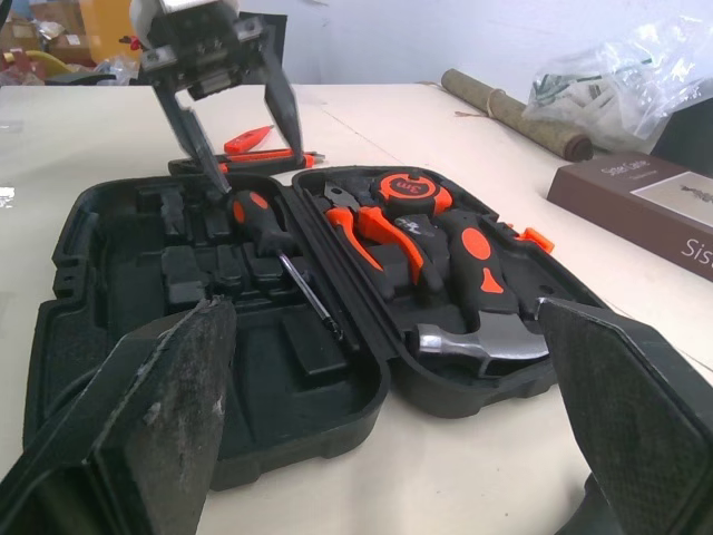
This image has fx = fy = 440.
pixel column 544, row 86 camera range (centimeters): 62.8
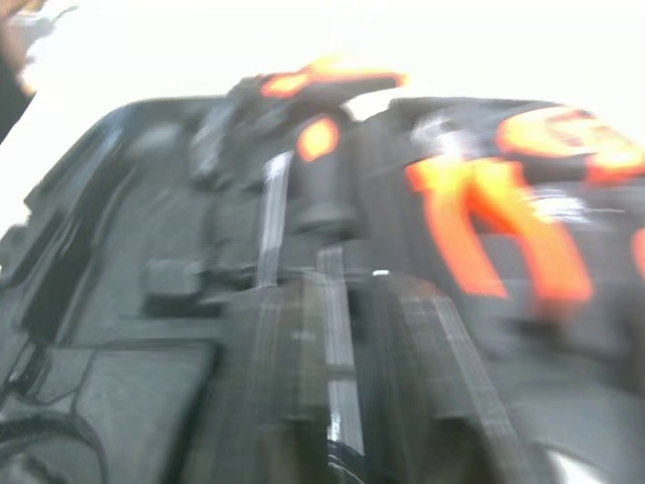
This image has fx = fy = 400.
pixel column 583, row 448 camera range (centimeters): 10.5
